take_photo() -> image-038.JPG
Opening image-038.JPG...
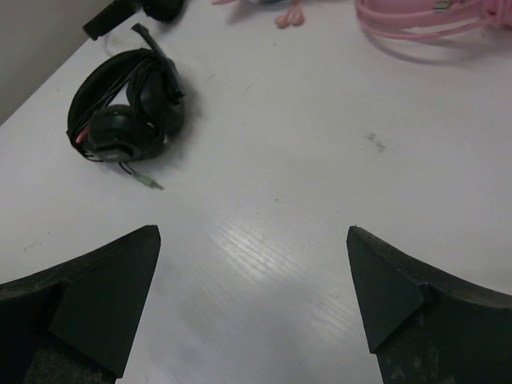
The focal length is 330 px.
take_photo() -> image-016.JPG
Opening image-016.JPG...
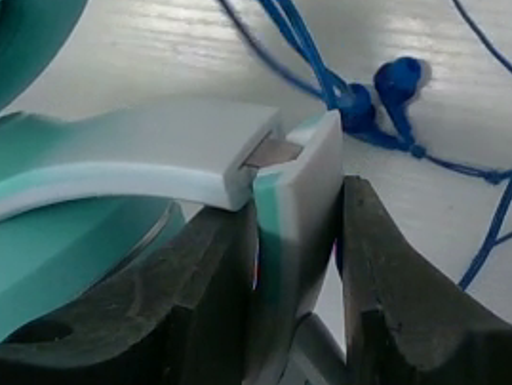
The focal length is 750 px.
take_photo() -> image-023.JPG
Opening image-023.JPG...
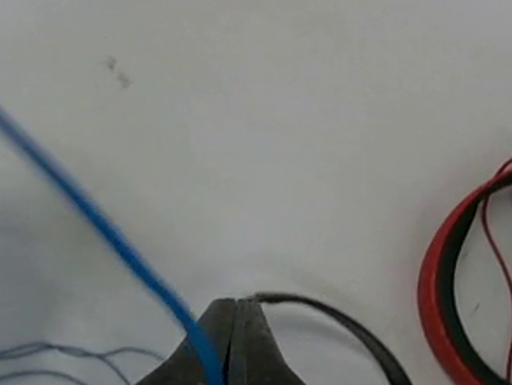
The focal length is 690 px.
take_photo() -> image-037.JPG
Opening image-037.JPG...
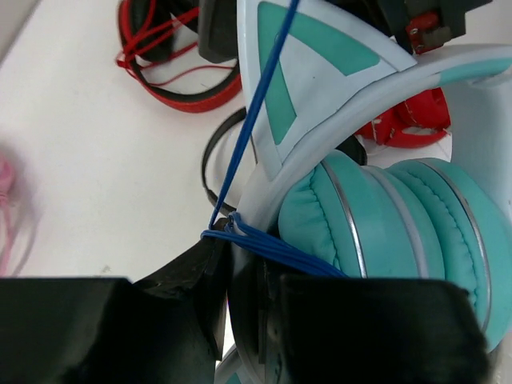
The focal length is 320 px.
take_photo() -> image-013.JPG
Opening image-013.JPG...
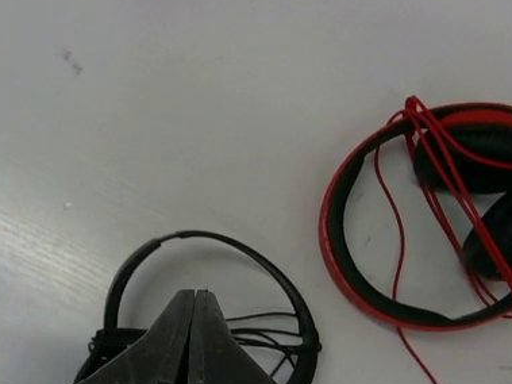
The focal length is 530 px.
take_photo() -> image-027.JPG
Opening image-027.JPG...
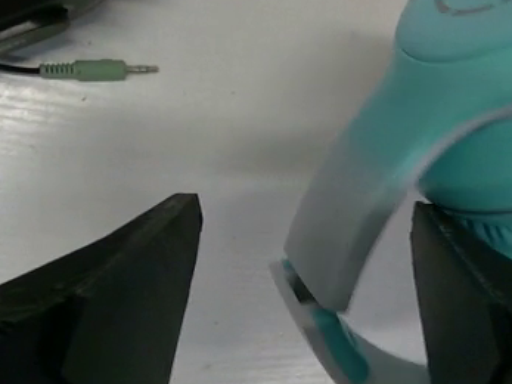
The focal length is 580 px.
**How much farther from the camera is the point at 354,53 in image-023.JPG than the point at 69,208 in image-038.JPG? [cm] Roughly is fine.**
7 cm.

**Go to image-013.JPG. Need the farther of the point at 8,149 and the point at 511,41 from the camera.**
The point at 511,41.

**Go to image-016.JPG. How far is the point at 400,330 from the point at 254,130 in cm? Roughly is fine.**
~7 cm.

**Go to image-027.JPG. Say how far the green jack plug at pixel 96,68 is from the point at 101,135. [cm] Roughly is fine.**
~3 cm.

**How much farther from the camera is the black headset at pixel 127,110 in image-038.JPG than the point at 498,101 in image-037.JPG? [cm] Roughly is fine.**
26 cm.

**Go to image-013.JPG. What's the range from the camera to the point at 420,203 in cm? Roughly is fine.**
~45 cm.

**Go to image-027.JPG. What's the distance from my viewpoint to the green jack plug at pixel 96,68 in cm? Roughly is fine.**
~25 cm.

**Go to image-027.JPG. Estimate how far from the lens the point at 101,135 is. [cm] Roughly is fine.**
~25 cm.

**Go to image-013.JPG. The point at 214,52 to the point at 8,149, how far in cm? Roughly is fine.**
~19 cm.

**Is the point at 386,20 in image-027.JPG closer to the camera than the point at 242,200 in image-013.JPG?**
Yes.

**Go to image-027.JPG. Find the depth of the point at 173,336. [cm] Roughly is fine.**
~13 cm.

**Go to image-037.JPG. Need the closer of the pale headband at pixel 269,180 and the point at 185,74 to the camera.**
The pale headband at pixel 269,180.

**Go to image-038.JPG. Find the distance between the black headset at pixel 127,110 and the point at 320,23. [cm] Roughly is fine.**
~27 cm.

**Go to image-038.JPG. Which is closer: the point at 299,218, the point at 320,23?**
The point at 299,218.

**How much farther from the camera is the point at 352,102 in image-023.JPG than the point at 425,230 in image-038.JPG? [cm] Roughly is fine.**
21 cm.

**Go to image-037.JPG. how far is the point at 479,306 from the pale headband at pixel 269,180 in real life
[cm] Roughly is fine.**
~8 cm.

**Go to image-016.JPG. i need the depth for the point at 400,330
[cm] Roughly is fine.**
~8 cm.

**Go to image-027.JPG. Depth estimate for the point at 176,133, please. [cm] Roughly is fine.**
~26 cm.

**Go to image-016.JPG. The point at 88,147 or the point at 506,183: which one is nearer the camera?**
The point at 88,147.

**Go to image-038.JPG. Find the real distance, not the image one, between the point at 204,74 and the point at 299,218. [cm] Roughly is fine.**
~26 cm.

